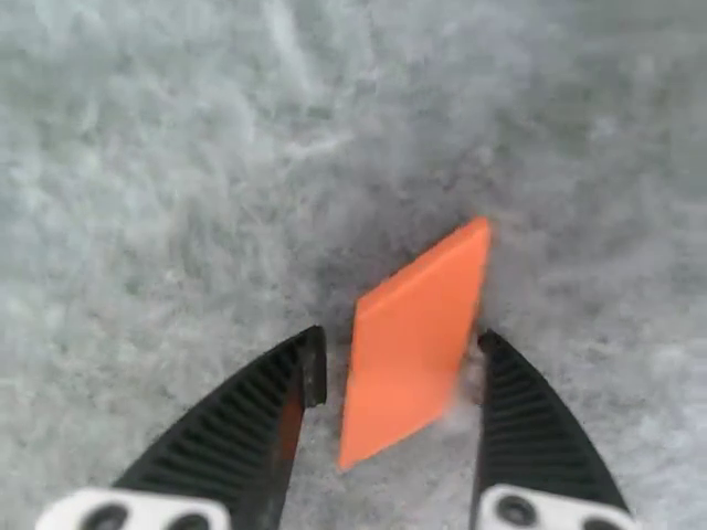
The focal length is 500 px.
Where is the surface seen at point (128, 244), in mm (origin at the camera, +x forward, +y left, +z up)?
(118, 56, 5)

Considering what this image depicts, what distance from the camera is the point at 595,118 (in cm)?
10.4

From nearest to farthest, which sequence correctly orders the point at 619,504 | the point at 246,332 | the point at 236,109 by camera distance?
the point at 619,504 → the point at 236,109 → the point at 246,332

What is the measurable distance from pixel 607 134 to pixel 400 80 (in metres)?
0.04

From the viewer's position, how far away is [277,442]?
9.6cm

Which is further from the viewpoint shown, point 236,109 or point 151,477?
point 236,109

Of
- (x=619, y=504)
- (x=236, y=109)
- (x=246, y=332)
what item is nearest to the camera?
(x=619, y=504)

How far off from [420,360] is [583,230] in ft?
0.16

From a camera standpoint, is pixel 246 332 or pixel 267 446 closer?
pixel 267 446

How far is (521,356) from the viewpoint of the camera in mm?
114

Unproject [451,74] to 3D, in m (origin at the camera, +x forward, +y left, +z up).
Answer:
(0.102, -0.018, 0.039)

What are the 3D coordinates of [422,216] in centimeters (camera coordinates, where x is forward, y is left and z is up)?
(11.3, -1.3, 1.1)

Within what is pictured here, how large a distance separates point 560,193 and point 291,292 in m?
0.07

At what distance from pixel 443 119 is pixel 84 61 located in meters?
0.07

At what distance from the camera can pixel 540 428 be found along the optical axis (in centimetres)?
9.3

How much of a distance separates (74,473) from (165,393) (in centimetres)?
4.4

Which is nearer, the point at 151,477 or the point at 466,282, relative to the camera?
the point at 151,477

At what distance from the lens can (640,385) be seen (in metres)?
0.13

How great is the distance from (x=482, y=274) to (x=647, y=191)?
0.131ft

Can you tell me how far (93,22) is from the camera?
100mm

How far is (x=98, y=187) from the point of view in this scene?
0.11m

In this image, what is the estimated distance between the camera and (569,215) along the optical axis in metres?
0.11

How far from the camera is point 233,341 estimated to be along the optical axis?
5.03 inches
